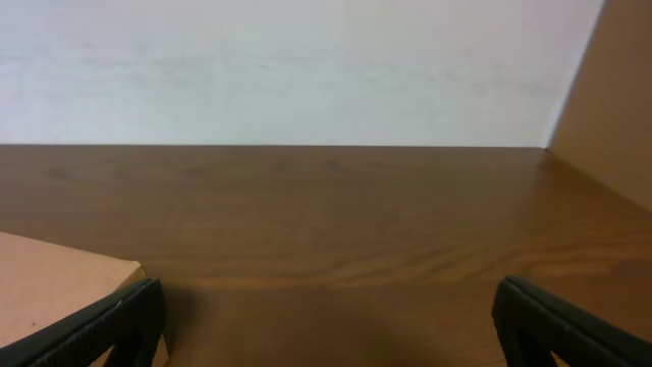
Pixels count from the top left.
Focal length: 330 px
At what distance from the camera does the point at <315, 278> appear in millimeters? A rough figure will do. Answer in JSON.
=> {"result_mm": 335}
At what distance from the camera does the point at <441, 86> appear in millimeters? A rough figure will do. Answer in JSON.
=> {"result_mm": 582}
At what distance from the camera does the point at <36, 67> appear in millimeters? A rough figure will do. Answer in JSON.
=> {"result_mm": 488}
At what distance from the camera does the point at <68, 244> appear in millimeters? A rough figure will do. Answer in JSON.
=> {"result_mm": 354}
